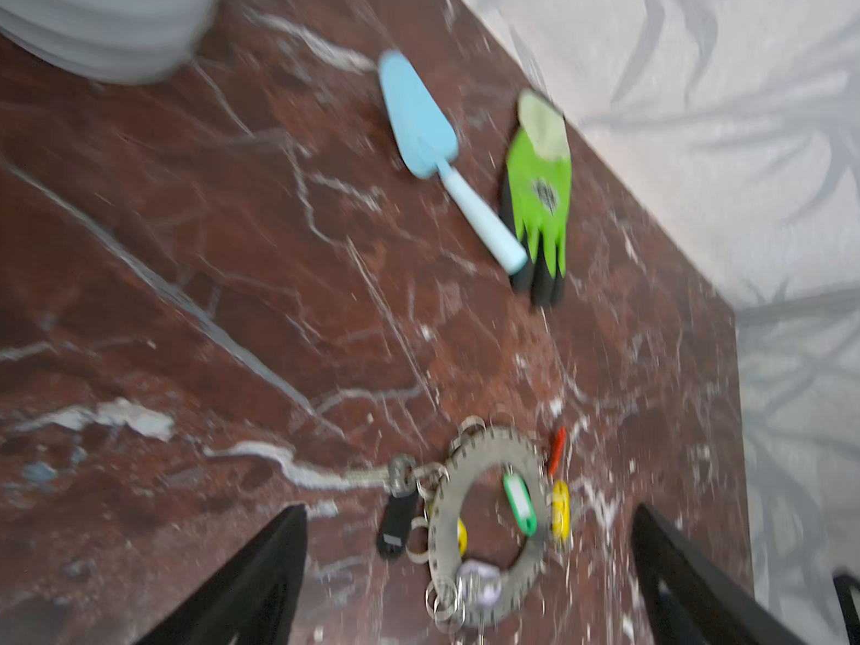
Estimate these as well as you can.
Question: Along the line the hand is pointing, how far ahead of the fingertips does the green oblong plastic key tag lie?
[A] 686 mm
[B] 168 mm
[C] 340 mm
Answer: B

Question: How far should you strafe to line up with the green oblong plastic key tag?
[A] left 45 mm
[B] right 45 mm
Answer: B

